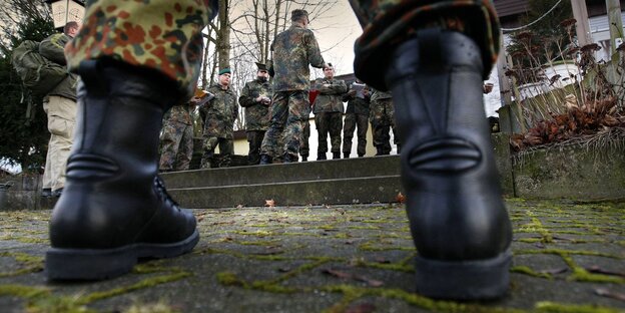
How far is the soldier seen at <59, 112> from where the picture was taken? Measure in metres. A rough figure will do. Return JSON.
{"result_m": 4.8}
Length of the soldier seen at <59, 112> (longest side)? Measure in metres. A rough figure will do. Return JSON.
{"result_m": 1.7}
